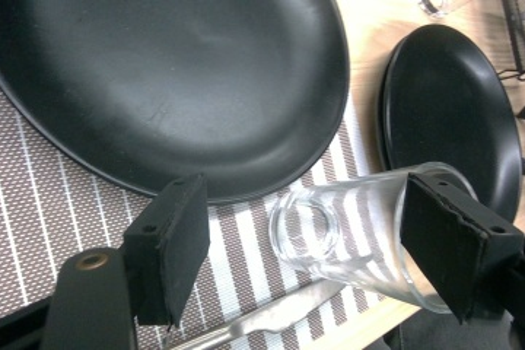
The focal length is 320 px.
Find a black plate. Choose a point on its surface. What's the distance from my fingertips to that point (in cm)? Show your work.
Where the fingertips would meet: pixel (301, 196), depth ≈ 11.4 cm
Black plate: pixel (172, 89), depth ≈ 18.5 cm
Forward = object depth − fingertip depth = 18.5 − 11.4 = 7.1 cm
Right of the fingertips ≈ -6.9 cm
Down from the fingertips ≈ -5.7 cm
Total distance = √(forward² + right² + down²) = √(7.1² + (-6.9)² + (-5.7)²) = 11.4 cm
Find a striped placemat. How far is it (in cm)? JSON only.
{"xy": [47, 212], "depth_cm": 15.4}
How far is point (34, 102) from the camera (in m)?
0.14
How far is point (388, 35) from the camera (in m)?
0.30
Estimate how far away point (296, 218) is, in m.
0.19
